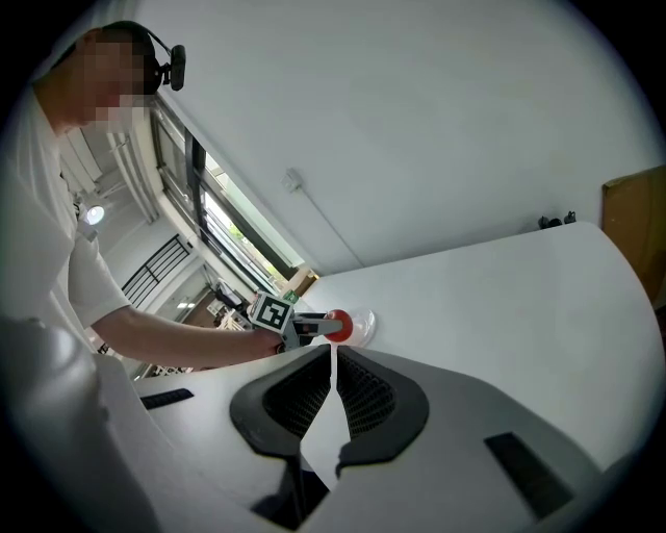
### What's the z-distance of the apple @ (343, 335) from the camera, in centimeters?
Approximately 34.6 centimeters.

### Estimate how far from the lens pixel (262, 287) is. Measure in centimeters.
Approximately 294.7 centimeters.

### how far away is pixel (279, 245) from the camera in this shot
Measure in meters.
Approximately 1.657 meters.

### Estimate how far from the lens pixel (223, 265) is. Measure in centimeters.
Approximately 346.4 centimeters.

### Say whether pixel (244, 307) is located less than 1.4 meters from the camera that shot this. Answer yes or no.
No.

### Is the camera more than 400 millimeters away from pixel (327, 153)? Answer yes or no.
Yes.

